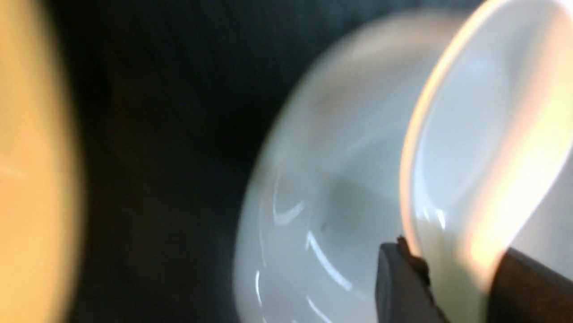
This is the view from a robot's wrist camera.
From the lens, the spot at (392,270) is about 3.7in away.
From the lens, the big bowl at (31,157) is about 6.0in away.
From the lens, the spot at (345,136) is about 5.9in away.
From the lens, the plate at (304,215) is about 6.3in away.
